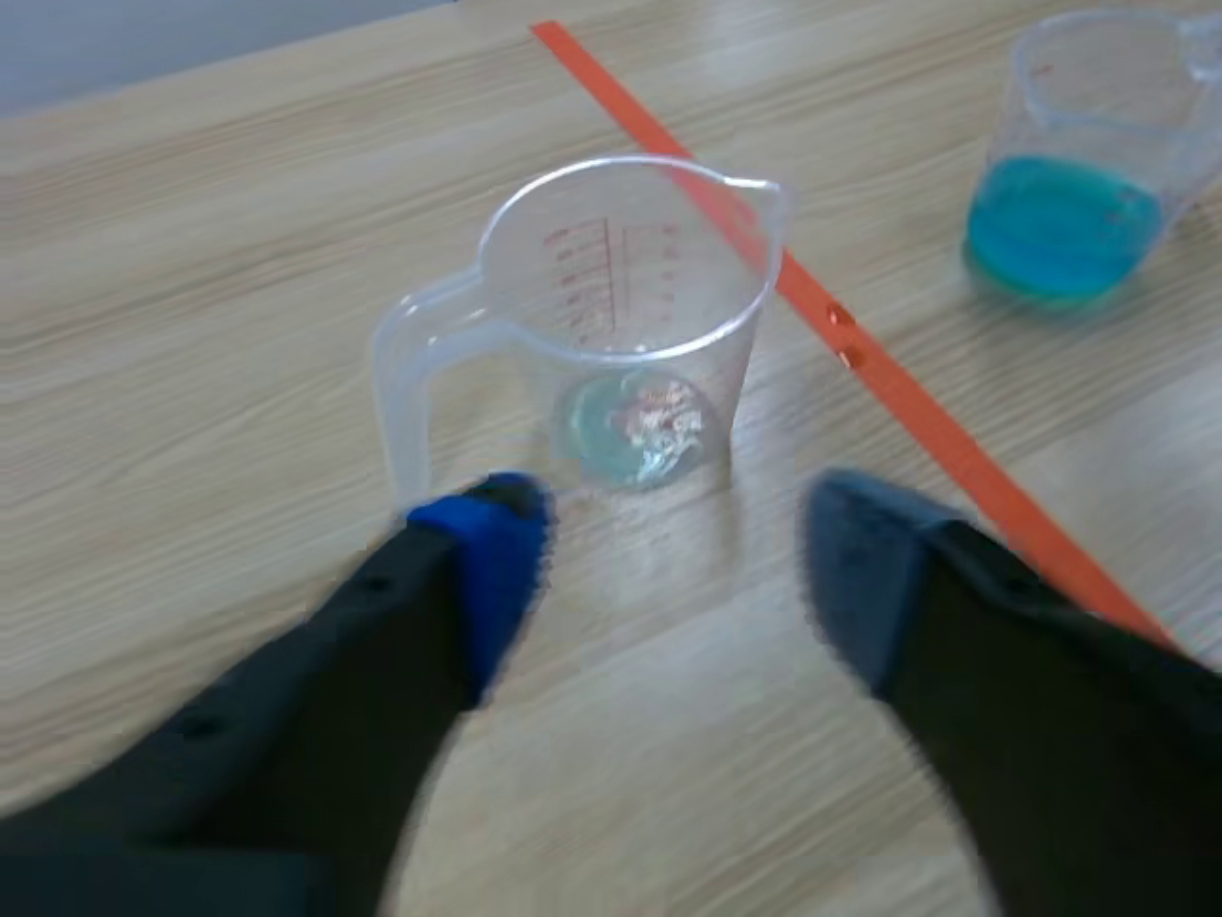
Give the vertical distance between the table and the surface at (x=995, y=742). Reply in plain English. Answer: Relative to the table, the height of the surface at (x=995, y=742) is 13.7 cm.
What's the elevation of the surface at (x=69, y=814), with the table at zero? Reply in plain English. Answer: Measured up from the table, the surface at (x=69, y=814) is at 17.1 cm.
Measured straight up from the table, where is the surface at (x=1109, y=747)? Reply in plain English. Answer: Relative to the table, the height of the surface at (x=1109, y=747) is 15.5 cm.
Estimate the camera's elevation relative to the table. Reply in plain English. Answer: The lens's height over the table is 23.7 cm.
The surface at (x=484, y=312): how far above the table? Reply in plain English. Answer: The surface at (x=484, y=312) is 7.9 cm above the table.
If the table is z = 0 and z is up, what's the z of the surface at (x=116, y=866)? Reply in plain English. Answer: The surface at (x=116, y=866) is 17.6 cm above the table.
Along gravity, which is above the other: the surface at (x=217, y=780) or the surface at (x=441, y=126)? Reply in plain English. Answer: The one that's higher is the surface at (x=217, y=780).
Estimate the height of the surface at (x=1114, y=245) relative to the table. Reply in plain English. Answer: Relative to the table, the height of the surface at (x=1114, y=245) is 3.4 cm.
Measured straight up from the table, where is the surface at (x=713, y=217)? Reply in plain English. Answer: The surface at (x=713, y=217) is 7.7 cm above the table.
